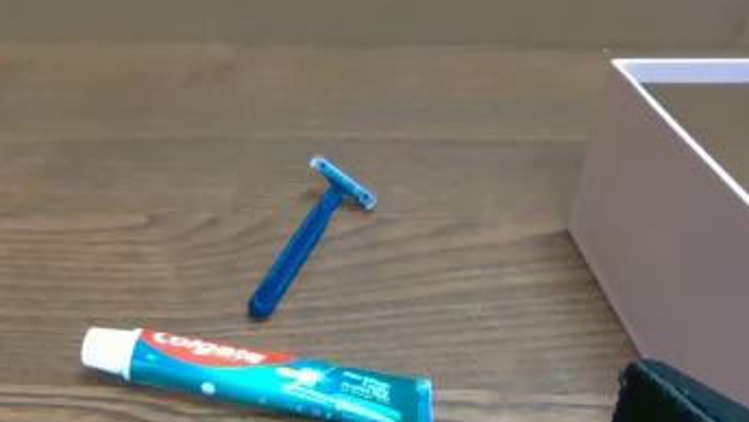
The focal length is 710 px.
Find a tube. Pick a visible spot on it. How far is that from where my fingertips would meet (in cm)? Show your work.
Where the fingertips would meet: pixel (268, 384), depth ≈ 9.5 cm
Tube: pixel (303, 386), depth ≈ 28.0 cm
Ahead = object depth - fingertip depth = 28.0 - 9.5 = 18.5 cm
Right of the fingertips ≈ 1.2 cm
Down from the fingertips ≈ 6.6 cm
Distance = √(ahead² + right² + down²) = √(18.5² + 1.2² + 6.6²) = 19.7 cm
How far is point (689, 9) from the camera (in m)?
0.591
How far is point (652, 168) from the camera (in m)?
0.301
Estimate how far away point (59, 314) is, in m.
0.334
